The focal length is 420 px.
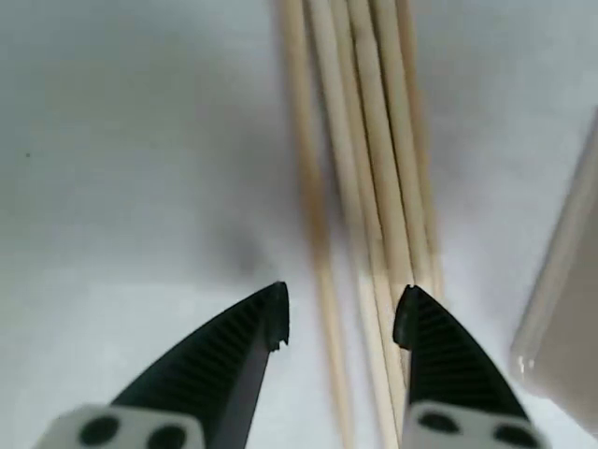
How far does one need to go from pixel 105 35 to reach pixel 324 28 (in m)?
0.06

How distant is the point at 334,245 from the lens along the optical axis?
0.15 meters

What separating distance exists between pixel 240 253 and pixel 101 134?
5.5cm

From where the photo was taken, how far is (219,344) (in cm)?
9.9

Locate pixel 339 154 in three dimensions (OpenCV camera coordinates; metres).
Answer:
(0.010, -0.023, 0.137)

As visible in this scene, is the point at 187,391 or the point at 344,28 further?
the point at 344,28

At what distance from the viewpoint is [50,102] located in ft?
0.38

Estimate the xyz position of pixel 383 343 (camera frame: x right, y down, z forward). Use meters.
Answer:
(0.028, 0.045, 0.160)

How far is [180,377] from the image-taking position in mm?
88

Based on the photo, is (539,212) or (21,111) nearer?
(21,111)

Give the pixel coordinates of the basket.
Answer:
(564, 298)

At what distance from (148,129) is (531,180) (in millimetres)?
137

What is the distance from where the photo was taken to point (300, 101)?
131 mm

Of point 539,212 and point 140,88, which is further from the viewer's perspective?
point 539,212

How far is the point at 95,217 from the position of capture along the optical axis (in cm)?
12.6

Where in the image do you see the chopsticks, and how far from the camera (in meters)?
(368,178), 0.142 meters

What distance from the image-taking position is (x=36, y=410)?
137mm

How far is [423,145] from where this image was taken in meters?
0.15

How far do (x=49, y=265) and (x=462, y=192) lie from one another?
139mm
